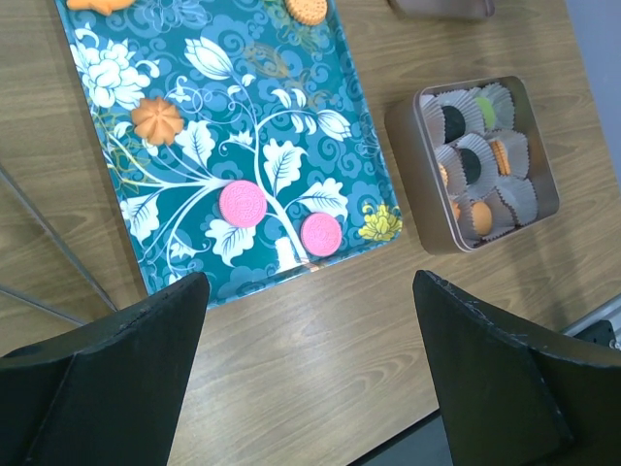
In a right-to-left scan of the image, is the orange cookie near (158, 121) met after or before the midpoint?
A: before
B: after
B
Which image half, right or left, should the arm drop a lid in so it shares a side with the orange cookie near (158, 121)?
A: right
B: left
B
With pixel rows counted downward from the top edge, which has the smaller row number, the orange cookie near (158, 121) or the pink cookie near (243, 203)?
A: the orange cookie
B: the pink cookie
A
